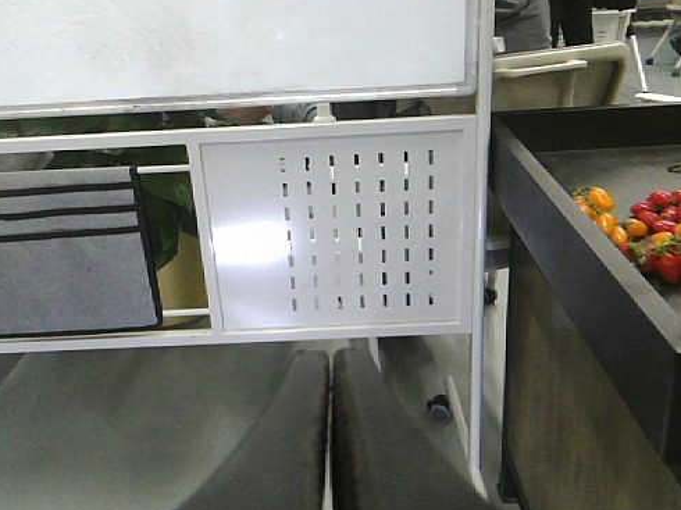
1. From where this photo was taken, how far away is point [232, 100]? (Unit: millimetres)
roughly 1054 millimetres
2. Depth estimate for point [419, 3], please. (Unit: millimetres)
roughly 1000 millimetres
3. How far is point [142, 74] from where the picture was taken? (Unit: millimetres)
roughly 1038 millimetres
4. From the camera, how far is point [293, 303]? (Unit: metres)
roughly 1.212 metres
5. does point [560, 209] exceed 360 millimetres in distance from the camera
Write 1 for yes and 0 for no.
1
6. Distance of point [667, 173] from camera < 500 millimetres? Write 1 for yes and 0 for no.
0
